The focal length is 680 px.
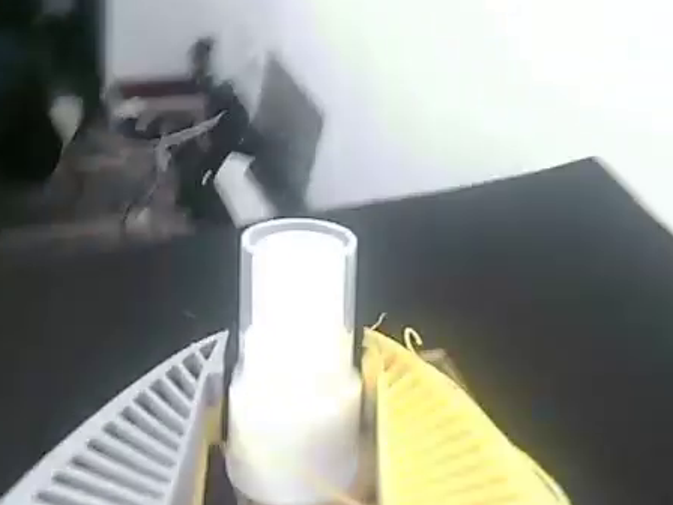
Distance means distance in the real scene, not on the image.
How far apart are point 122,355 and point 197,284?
0.087 meters

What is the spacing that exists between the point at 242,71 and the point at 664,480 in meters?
1.231

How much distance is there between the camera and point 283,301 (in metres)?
0.116

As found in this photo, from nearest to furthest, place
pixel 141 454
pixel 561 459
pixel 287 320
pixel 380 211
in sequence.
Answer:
1. pixel 141 454
2. pixel 287 320
3. pixel 561 459
4. pixel 380 211

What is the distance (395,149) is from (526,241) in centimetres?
45.0

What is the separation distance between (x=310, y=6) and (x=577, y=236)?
0.721 m

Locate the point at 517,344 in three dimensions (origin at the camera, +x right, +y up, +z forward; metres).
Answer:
(0.149, -0.076, 0.573)

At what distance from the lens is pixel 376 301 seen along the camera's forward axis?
578 millimetres

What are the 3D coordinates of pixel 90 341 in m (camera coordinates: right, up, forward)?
(-0.177, -0.064, 0.494)

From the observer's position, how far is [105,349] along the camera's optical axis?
49.2cm

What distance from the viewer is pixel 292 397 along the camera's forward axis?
0.119 meters

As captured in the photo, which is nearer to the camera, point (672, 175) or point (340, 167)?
point (672, 175)

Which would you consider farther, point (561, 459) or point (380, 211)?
point (380, 211)

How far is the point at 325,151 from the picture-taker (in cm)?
128.0

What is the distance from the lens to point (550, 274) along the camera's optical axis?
0.643 m

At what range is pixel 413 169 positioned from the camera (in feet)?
3.470

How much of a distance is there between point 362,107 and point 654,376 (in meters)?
0.693

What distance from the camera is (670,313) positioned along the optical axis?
2.085 feet

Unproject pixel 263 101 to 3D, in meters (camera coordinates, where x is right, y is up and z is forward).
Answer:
(-0.157, 0.325, 1.452)

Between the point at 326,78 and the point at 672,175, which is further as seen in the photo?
the point at 326,78

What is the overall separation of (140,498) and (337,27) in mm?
1135

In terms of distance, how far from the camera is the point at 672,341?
2.001 ft

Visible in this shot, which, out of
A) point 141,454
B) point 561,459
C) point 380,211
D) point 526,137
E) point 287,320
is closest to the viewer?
point 141,454
